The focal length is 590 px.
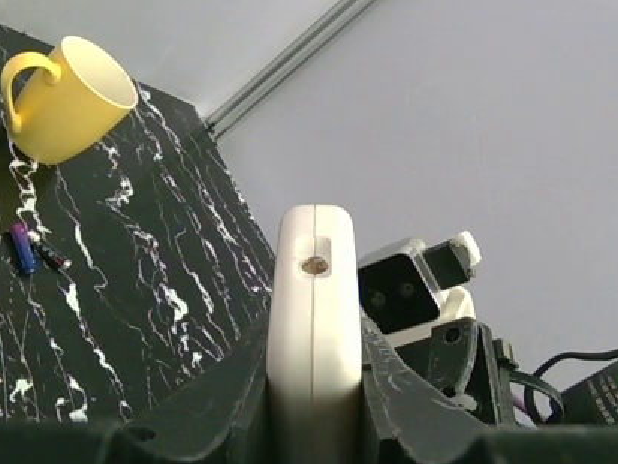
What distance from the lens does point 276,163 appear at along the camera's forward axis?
94.3 centimetres

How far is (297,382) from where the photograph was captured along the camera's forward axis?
97 mm

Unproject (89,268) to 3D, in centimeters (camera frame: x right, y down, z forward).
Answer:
(-19.7, 3.3, 52.7)

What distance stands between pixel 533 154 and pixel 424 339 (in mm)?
563

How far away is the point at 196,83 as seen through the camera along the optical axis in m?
0.900

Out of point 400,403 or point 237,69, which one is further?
point 237,69

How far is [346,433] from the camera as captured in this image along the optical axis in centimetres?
10.0

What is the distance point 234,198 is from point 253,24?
0.250 m

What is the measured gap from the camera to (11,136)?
1.784ft

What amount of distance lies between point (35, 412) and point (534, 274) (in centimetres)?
60.4

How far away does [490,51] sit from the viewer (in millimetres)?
807

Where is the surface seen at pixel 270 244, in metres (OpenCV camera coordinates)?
(-0.057, 0.019, 0.859)

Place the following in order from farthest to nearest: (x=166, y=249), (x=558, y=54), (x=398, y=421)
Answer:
(x=558, y=54) > (x=166, y=249) > (x=398, y=421)

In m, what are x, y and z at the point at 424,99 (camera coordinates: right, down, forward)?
(0.166, -0.190, 0.844)

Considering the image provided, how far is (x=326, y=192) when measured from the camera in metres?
0.898

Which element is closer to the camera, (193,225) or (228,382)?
(228,382)

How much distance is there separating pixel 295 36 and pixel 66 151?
474 mm

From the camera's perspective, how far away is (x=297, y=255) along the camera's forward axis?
0.384 ft

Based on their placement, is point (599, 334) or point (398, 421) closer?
point (398, 421)

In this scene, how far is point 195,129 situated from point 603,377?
2.353ft

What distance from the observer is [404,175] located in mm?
846

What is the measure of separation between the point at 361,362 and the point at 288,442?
0.065ft

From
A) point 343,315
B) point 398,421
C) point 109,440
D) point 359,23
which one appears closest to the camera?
point 109,440
